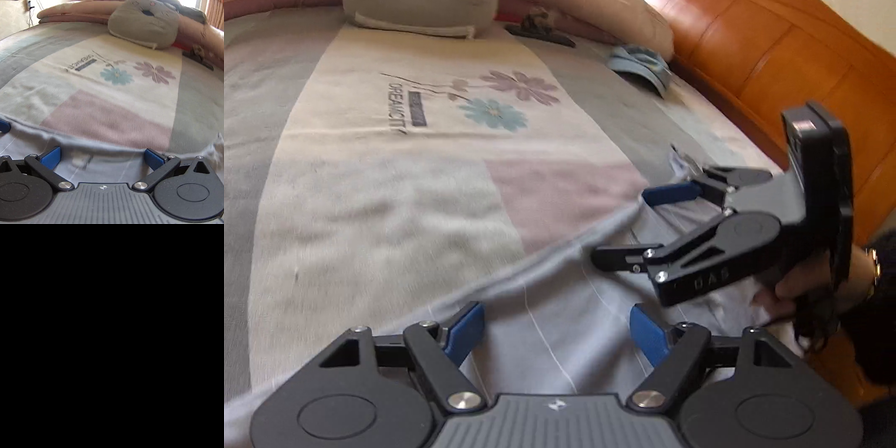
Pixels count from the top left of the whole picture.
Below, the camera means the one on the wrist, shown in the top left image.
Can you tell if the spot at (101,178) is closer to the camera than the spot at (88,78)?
Yes.
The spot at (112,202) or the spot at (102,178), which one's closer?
The spot at (112,202) sits closer.
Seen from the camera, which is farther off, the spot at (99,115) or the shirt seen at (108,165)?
The farther one is the spot at (99,115).
